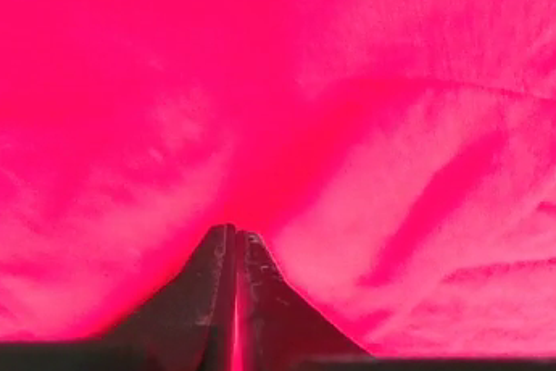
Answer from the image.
quick check: the pink cloth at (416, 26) left or right of the tool tip
(A) left
(B) right
(B) right
